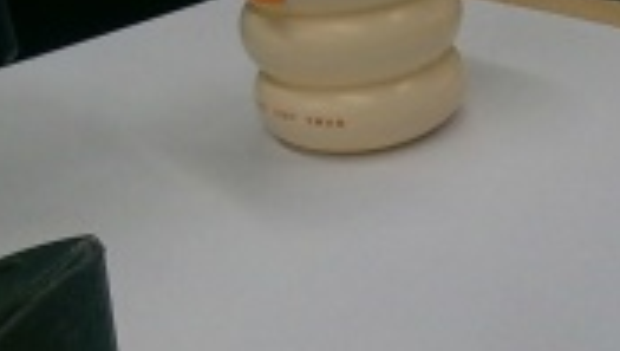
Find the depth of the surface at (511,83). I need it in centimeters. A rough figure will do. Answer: Its depth is about 40 cm.
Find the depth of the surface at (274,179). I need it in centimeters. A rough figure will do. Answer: Its depth is about 35 cm.
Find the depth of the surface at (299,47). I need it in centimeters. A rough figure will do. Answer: Its depth is about 33 cm.
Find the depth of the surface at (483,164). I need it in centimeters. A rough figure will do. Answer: Its depth is about 33 cm.
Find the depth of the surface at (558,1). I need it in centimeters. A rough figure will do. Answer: Its depth is about 56 cm.
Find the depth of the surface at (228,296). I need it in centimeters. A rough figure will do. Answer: Its depth is about 28 cm.
